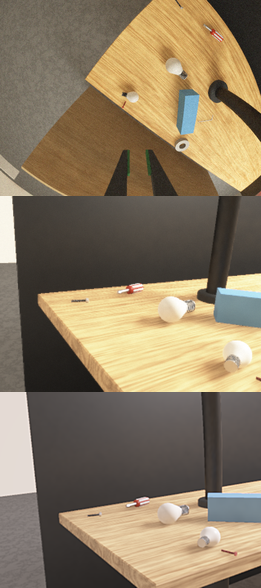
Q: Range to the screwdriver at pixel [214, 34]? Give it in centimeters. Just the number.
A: 33.9
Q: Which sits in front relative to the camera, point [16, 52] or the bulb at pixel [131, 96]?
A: bulb at pixel [131, 96]
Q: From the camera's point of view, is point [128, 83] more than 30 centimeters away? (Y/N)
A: Y.
